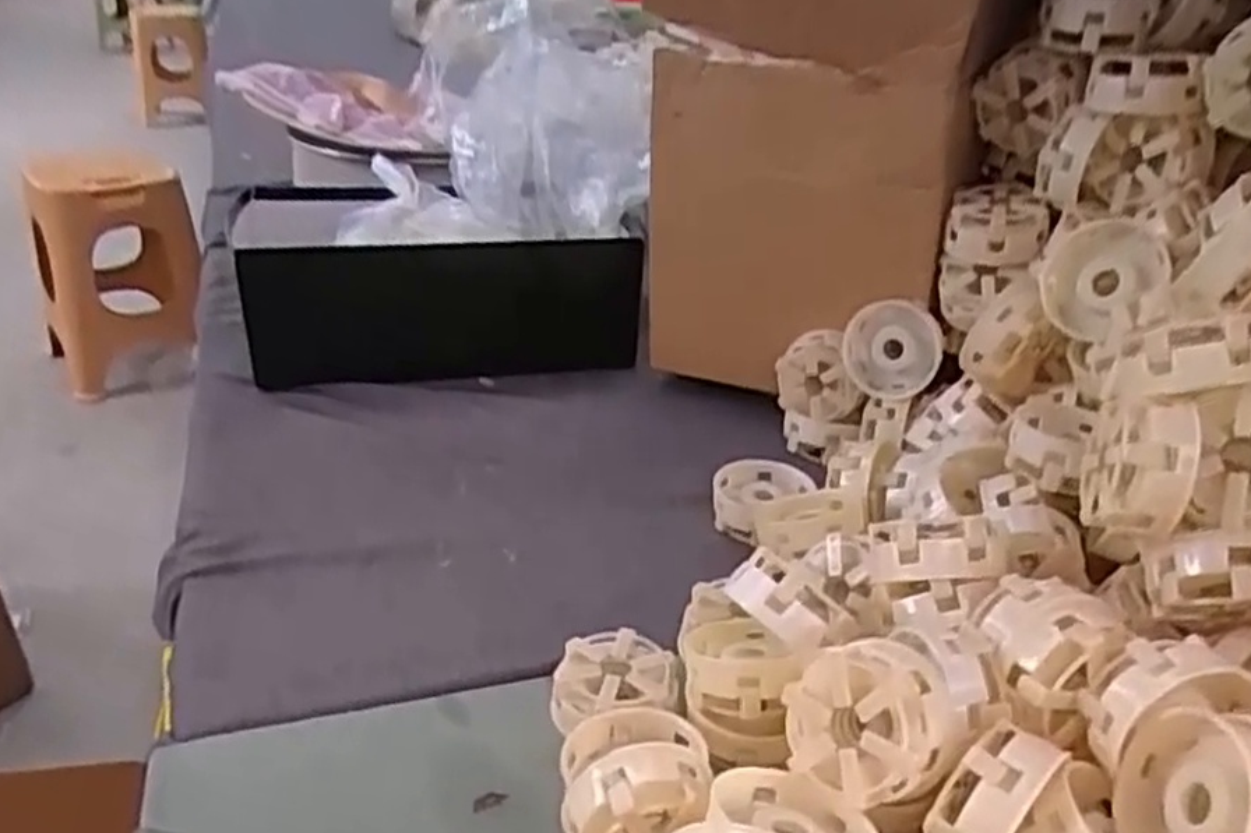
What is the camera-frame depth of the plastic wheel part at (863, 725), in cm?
42.0
